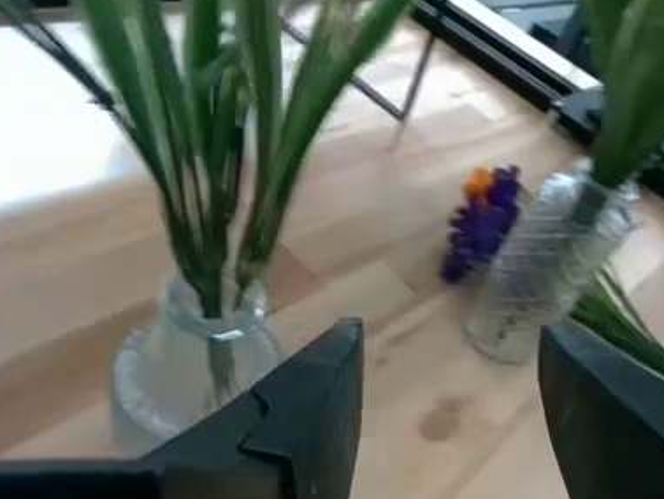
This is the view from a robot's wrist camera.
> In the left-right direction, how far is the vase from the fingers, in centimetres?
left by 7.6
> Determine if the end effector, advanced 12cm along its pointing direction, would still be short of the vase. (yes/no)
No.
